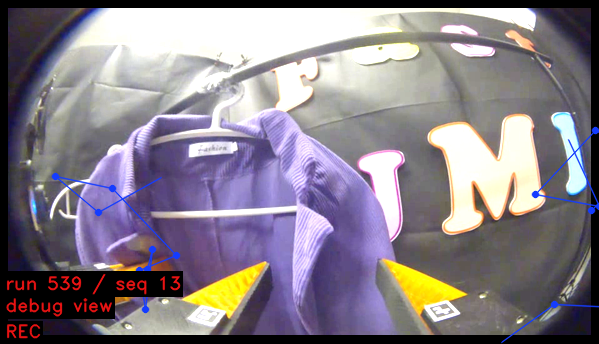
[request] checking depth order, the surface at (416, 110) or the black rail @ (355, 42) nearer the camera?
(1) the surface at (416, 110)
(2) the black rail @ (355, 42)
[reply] 2
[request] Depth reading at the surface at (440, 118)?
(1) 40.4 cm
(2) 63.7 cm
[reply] 1
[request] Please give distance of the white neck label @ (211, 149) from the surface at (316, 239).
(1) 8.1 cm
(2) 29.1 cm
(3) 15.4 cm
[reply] 3
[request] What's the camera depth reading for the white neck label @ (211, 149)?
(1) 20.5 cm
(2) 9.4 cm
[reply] 1
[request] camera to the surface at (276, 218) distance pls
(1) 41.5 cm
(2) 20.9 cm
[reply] 2
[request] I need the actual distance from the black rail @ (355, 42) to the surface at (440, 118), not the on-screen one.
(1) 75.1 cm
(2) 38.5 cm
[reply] 2
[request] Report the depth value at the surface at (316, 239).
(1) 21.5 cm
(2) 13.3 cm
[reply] 2
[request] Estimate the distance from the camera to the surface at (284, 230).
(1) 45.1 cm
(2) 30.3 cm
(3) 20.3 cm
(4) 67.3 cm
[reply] 3
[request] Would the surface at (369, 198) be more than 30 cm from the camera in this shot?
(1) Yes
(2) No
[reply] 2
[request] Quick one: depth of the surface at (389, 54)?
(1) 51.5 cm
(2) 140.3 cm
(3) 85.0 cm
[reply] 1
